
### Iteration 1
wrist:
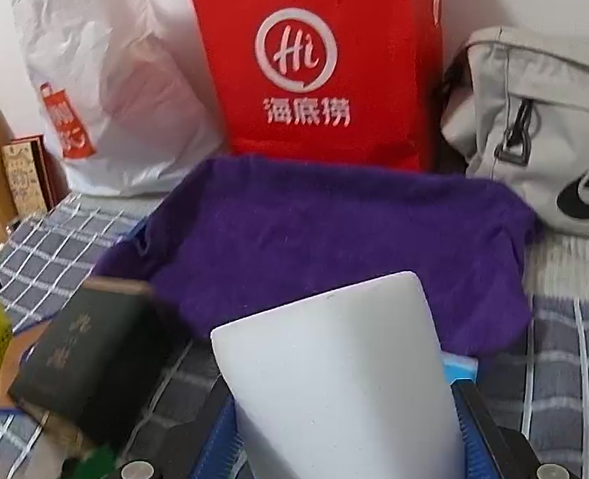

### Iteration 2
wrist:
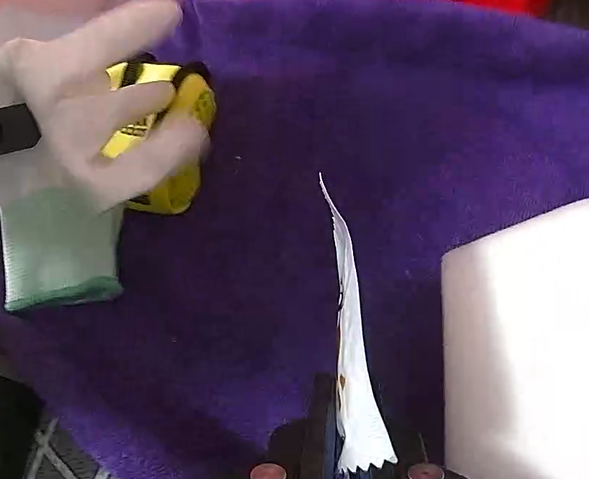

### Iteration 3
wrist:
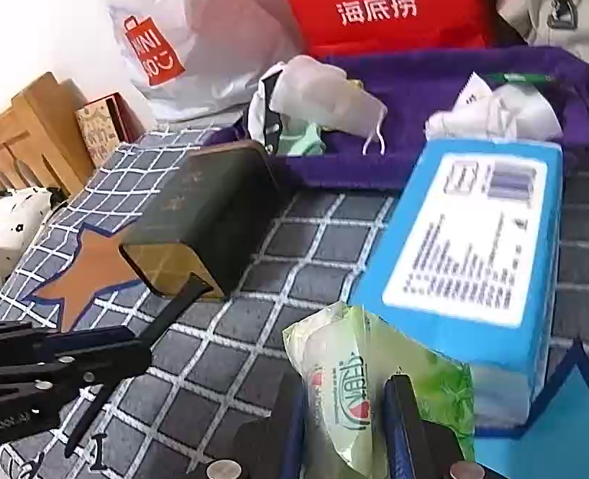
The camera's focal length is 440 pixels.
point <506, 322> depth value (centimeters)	16.4
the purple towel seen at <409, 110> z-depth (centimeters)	41.8
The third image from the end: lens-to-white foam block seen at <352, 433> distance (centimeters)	8.4
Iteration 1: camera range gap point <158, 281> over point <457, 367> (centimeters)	18.4
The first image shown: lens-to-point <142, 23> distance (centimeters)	43.2
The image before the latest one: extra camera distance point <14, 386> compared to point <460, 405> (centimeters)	6.7
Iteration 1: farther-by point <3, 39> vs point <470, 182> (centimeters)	31.7
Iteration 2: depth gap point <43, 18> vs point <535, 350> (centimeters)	16.6
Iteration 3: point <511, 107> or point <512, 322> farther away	point <511, 107>
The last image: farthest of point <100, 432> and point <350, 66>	point <350, 66>
